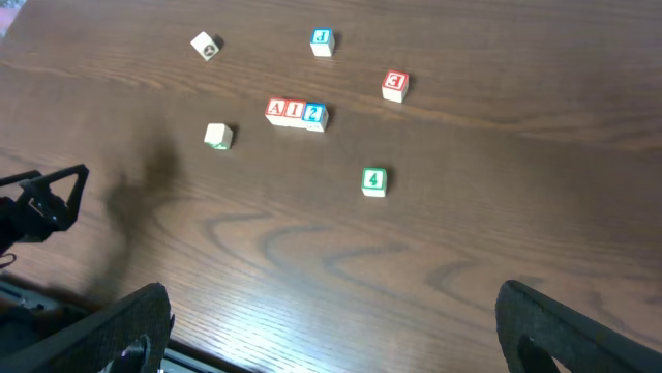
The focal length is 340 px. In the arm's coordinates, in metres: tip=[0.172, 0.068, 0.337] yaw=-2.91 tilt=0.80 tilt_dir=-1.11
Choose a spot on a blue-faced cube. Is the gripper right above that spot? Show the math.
Blue-faced cube: pixel (316, 114)
Where the gripper would land: (392, 305)
Offset right in the picture ≈ -0.093 m
Offset up in the picture ≈ 0.261 m
Picture right, in the arm's axes = (cos(yaw), sin(yaw)) = (cos(-2.91), sin(-2.91)) = (-0.973, -0.230)
Picture up, in the arm's axes = (-sin(yaw), cos(yaw)) = (0.230, -0.973)
Move = offset right × picture right + offset up × picture up = -0.093 × (-0.973, -0.230) + 0.261 × (0.230, -0.973) = (0.151, -0.233) m
Target = tip + move = (0.172, 0.068) + (0.151, -0.233) = (0.323, -0.165) m
Length of the move = √(0.151² + (-0.233)²) = 0.278 m
Lined up (within 0.02 m)? 0.278 ≥ 0.02, so no
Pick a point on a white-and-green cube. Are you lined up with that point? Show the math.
White-and-green cube: pixel (373, 185)
Where the gripper would land: (392, 305)
Offset right in the picture ≈ -0.015 m
Offset up in the picture ≈ 0.147 m
Picture right, in the arm's axes = (cos(yaw), sin(yaw)) = (cos(-2.91), sin(-2.91)) = (-0.973, -0.230)
Picture up, in the arm's axes = (-sin(yaw), cos(yaw)) = (0.230, -0.973)
Move = offset right × picture right + offset up × picture up = -0.015 × (-0.973, -0.230) + 0.147 × (0.230, -0.973) = (0.048, -0.140) m
Target = tip + move = (0.172, 0.068) + (0.048, -0.140) = (0.220, -0.072) m
Length of the move = √(0.048² + (-0.140)²) = 0.148 m
Lined up (within 0.02 m)? 0.148 ≥ 0.02, so no
